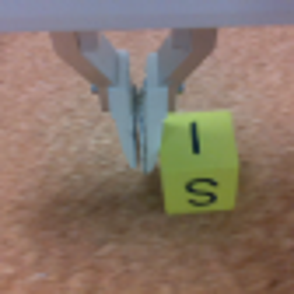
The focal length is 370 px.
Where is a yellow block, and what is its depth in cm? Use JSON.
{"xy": [201, 159], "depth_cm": 16.0}
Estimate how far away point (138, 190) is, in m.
0.196
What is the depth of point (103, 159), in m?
0.213
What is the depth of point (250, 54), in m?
0.259
